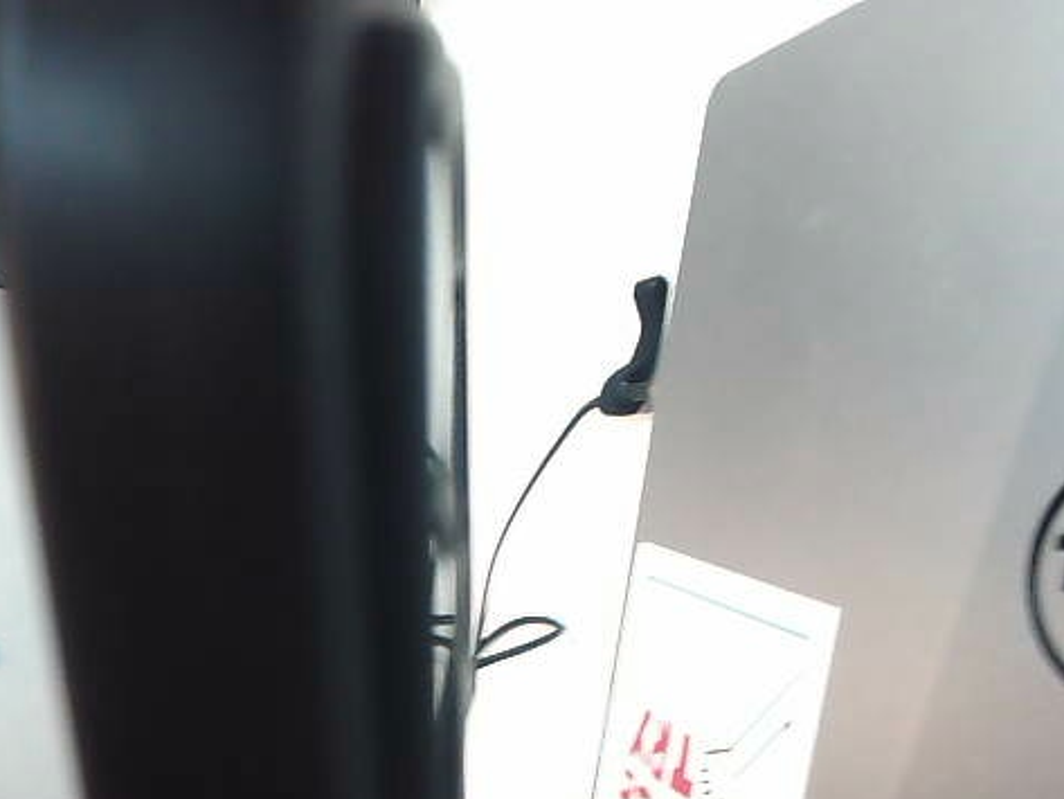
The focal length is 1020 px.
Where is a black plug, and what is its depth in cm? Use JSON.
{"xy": [624, 392], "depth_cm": 34.2}
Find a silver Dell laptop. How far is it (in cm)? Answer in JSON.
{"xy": [934, 433], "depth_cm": 19.1}
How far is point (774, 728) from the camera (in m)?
0.227
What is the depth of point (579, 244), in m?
0.421
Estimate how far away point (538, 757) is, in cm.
39.8
